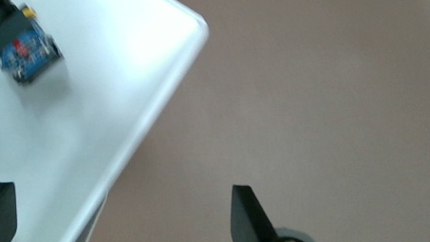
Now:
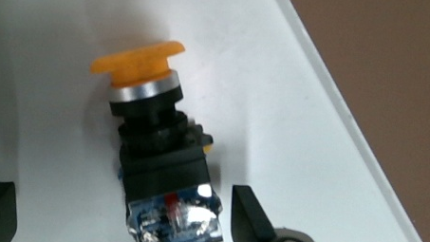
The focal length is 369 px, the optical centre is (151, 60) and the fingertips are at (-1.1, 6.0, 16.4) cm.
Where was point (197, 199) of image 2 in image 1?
[31, 37]
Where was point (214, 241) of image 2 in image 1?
[56, 57]
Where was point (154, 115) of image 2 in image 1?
out of view
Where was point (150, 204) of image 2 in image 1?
[8, 52]
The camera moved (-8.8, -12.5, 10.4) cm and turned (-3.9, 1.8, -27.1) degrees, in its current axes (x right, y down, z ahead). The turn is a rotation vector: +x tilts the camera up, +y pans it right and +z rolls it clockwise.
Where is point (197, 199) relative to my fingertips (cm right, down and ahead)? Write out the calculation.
In image 1: (31, 37)
Lens distortion: small
With the camera's turn undone = (31, 37) rotated by (3.9, -1.8, 27.1) degrees = (47, -44)
Shift in y = -44 - 199 = -243 px
Pixels from centre = -44 - 60 = -104 px
Depth = (focal length · move down - pixels from centre · move ahead) / shift = (369 · (-12.5) - (-104) · 10.4) / (-243) = (-4612.5 - (-1081.6)) / (-243) = -3530.9 / (-243) = 14.5 cm
Right of the camera = (x - centre x) · depth / focal length = (197 - 151) · 14.5 / 369 = 1.8 cm
Down from the camera = (y - centre y) · depth / focal length = (199 - 60) · 14.5 / 369 = 5.5 cm
Offset = (right, down, depth) - fingertips = (1.8, 5.5, 14.5) - (-1.1, 6.0, 16.4) = (2.9, -0.5, -1.9) cm
Between the fingers? maybe
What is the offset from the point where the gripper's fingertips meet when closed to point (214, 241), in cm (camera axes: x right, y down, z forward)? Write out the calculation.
In image 1: (56, 57)
Lens distortion: small
With the camera's turn undone = (56, 57) rotated by (3.9, -1.8, 27.1) degrees = (61, -14)
Shift in y = -14 - 241 = -255 px
Pixels from centre = -14 - 60 = -74 px
Depth = (focal length · move down - pixels from centre · move ahead) / shift = (369 · (-12.5) - (-74) · 10.4) / (-255) = (-4612.5 - (-769.6)) / (-255) = -3842.9 / (-255) = 15.1 cm
Right of the camera = (x - centre x) · depth / focal length = (214 - 151) · 15.1 / 369 = 2.6 cm
Down from the camera = (y - centre y) · depth / focal length = (241 - 60) · 15.1 / 369 = 7.4 cm
Offset = (right, down, depth) - fingertips = (2.6, 7.4, 15.1) - (-1.1, 6.0, 16.4) = (3.7, 1.4, -1.3) cm
Between the fingers? maybe
